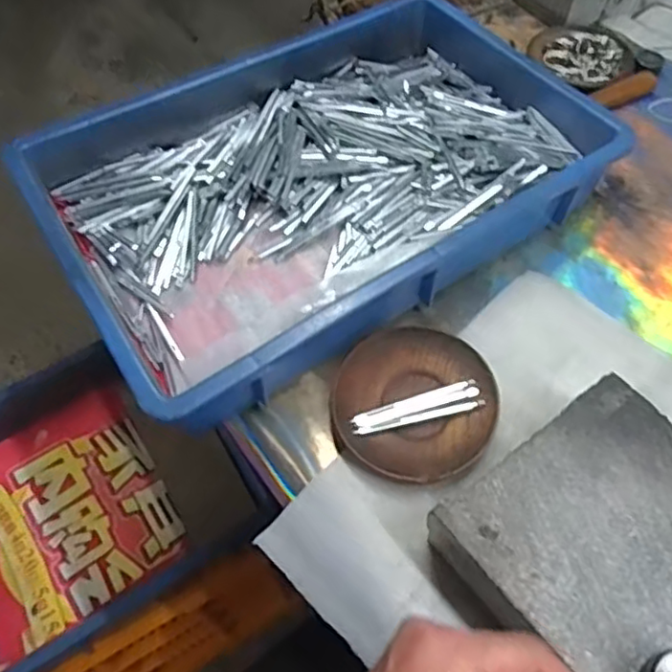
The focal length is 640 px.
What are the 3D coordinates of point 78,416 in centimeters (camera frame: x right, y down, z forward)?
(-29.7, 9.2, 75.9)

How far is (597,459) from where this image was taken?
374 millimetres

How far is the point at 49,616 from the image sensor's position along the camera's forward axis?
661 millimetres

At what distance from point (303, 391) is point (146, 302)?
14.5cm

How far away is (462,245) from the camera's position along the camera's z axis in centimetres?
44.6

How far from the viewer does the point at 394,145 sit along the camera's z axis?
1.819 feet

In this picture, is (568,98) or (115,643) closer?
(568,98)

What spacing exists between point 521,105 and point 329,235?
0.220 m

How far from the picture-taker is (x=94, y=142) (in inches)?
20.61

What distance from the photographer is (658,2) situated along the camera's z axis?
723 millimetres

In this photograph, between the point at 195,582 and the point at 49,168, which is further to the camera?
the point at 195,582

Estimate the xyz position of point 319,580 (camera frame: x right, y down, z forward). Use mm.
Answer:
(-10, 153, 410)

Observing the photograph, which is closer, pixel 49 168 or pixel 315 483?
pixel 315 483

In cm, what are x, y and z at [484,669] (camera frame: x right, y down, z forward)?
(5.6, 12.6, 24.6)

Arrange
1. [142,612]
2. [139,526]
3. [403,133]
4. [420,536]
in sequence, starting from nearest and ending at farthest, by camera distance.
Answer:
1. [420,536]
2. [403,133]
3. [142,612]
4. [139,526]

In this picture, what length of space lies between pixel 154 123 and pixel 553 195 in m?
0.344

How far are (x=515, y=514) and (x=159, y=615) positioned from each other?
1.452 ft

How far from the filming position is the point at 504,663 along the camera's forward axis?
24.8 centimetres

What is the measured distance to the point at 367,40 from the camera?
24.28 inches

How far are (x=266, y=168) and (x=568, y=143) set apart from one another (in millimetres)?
268

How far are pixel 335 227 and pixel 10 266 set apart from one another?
0.978 m

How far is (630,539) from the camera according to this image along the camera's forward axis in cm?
35.0

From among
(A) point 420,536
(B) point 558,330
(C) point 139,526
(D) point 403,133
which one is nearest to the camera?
(A) point 420,536
